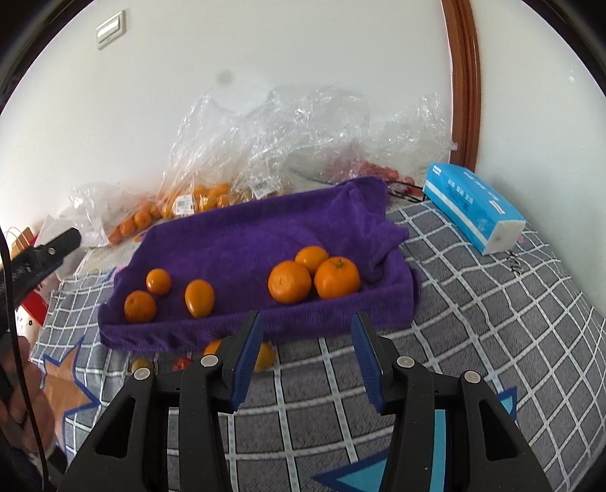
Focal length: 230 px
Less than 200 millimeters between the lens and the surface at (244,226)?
No
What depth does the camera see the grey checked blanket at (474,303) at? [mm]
184
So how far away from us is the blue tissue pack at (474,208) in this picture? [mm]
233
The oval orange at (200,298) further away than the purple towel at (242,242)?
No
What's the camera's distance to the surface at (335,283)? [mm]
201
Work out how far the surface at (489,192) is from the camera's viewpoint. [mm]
236
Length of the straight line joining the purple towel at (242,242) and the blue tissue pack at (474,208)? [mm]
309
